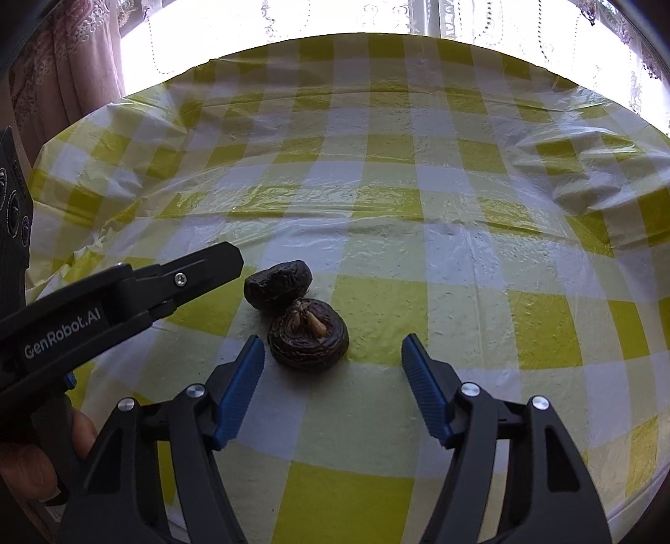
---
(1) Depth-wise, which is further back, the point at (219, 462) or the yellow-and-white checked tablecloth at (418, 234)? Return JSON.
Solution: {"value": "yellow-and-white checked tablecloth at (418, 234)"}
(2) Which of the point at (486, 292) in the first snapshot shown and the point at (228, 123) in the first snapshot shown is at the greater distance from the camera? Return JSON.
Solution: {"value": "point at (228, 123) in the first snapshot shown"}
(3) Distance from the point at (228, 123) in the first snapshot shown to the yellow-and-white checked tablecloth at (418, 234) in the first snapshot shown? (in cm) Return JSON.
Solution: {"value_cm": 34.6}
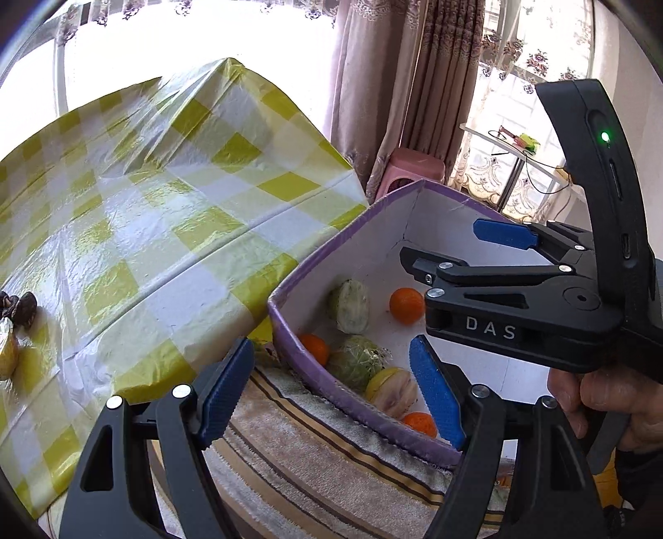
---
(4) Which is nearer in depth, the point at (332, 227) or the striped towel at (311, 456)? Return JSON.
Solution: {"value": "striped towel at (311, 456)"}
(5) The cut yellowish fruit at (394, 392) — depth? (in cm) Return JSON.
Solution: {"value_cm": 20.7}
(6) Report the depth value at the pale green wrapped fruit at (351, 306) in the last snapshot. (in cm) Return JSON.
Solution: {"value_cm": 27.2}
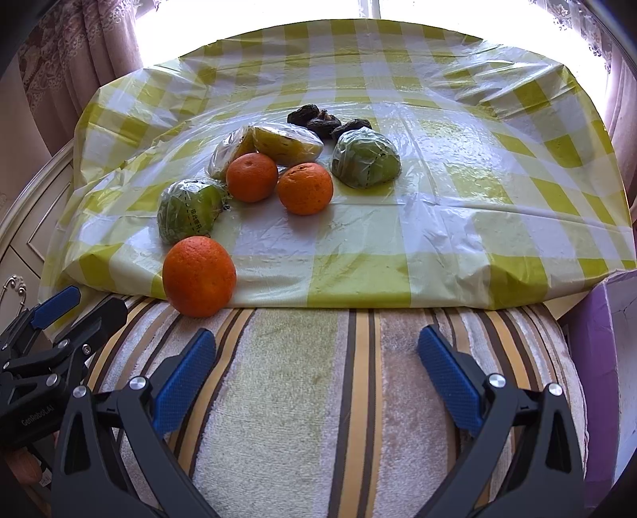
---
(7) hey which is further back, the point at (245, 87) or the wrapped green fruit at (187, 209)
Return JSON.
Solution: {"value": "point at (245, 87)"}
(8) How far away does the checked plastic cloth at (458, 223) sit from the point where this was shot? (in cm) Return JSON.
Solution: {"value_cm": 15.3}
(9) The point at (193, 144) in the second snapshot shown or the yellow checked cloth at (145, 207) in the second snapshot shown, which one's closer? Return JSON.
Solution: {"value": "yellow checked cloth at (145, 207) in the second snapshot shown"}
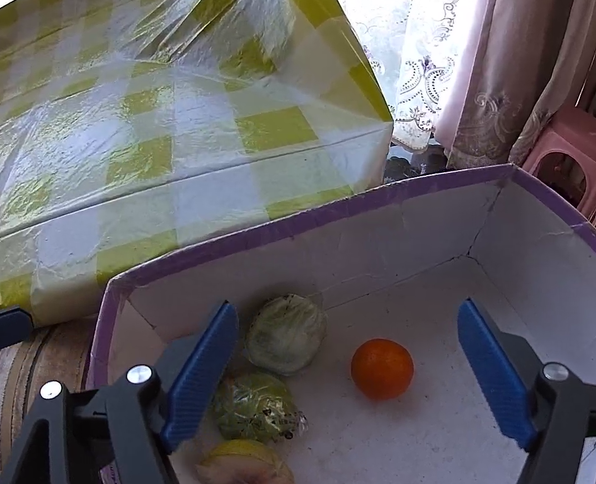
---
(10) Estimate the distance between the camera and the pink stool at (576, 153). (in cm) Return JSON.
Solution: {"value_cm": 71.8}
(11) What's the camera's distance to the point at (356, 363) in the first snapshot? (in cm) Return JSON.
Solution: {"value_cm": 12.7}
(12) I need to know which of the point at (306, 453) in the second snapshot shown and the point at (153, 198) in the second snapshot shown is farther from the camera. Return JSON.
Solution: {"value": "point at (153, 198) in the second snapshot shown"}
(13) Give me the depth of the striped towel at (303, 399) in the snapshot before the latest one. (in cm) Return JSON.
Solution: {"value_cm": 9.5}
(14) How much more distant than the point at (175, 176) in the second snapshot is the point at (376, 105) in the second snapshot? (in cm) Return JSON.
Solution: {"value_cm": 59.0}
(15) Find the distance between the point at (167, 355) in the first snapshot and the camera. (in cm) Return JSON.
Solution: {"value_cm": 13.7}
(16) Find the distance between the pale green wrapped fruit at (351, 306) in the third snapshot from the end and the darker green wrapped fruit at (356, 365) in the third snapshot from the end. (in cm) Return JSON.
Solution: {"value_cm": 6.7}
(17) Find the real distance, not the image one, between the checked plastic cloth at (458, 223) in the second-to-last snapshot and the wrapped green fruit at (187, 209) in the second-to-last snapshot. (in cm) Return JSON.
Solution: {"value_cm": 19.5}
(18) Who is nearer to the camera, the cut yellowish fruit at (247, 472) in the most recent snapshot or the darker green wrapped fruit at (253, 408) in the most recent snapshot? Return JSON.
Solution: {"value": "cut yellowish fruit"}
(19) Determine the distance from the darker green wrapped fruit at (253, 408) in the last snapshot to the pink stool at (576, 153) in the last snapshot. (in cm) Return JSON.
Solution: {"value_cm": 102.9}
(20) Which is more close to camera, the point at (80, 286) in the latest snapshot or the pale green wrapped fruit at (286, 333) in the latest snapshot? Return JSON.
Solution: {"value": "point at (80, 286) in the latest snapshot"}
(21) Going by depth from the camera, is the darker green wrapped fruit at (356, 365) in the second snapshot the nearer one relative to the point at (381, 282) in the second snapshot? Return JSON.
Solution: {"value": true}
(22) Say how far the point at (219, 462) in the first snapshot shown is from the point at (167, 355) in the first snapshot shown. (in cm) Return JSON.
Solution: {"value_cm": 7.8}
